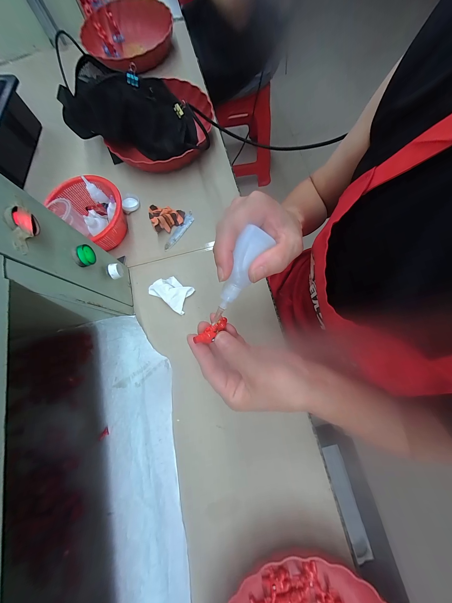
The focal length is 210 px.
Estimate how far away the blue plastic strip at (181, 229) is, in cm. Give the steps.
Opposite edges: (191, 214), (165, 250)
Real span ≈ 9.6 cm
Apparent span = √((191 − 165)² + (250 − 214)²) = 44 px
Distance = focal length × real span ÷ apparent span = 210 × 9.6 ÷ 44 = 45.8 cm
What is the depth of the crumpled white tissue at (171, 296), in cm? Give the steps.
Opposite edges: (148, 291), (184, 312)
Real span ≈ 8.1 cm
Apparent span = √((184 − 148)² + (312 − 291)²) = 42 px
Distance = focal length × real span ÷ apparent span = 210 × 8.1 ÷ 42 = 40.5 cm
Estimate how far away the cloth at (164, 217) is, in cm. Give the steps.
Opposite edges: (149, 217), (184, 217)
Real span ≈ 7.6 cm
Apparent span = 184 − 149 = 35 px
Distance = focal length × real span ÷ apparent span = 210 × 7.6 ÷ 35 = 45.6 cm
